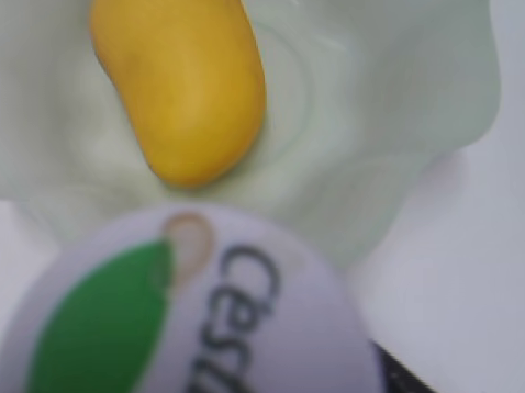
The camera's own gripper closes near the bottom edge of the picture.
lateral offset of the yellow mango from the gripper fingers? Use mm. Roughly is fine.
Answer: left 13 millimetres
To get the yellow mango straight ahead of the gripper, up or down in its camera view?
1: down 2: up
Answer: 2
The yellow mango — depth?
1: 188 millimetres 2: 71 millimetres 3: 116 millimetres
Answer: 1
